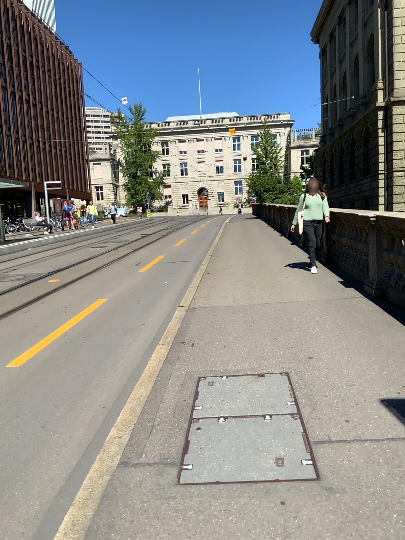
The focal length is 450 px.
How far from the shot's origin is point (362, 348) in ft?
13.3

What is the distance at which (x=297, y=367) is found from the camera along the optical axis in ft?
12.0

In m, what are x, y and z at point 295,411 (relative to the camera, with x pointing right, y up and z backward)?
(0.60, -0.93, -2.91)

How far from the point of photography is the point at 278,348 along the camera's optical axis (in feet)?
13.7

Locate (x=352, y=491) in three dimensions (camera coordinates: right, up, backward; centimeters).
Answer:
(70, -104, -210)

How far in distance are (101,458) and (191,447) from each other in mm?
527

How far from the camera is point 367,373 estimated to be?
11.3 feet

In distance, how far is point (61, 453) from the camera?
2824 mm

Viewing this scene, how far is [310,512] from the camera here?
1.99m

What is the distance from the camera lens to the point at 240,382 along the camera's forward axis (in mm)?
3455

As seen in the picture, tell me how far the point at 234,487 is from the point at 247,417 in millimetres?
711

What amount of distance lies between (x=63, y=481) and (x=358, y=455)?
1622mm

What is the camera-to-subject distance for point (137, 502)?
215 cm

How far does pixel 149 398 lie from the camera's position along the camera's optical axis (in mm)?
3398

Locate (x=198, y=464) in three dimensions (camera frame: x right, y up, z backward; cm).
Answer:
(-3, -105, -242)
